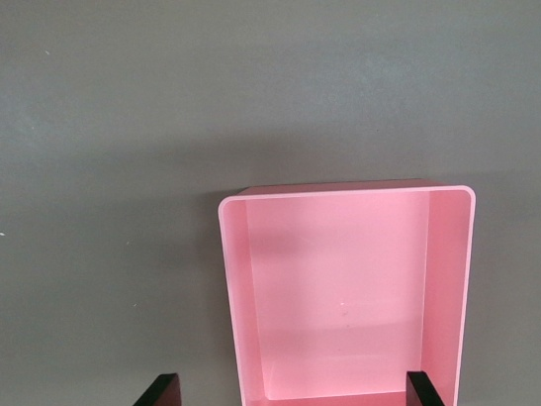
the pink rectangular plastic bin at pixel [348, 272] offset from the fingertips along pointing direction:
31.7 centimeters
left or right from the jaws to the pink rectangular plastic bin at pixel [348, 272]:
right
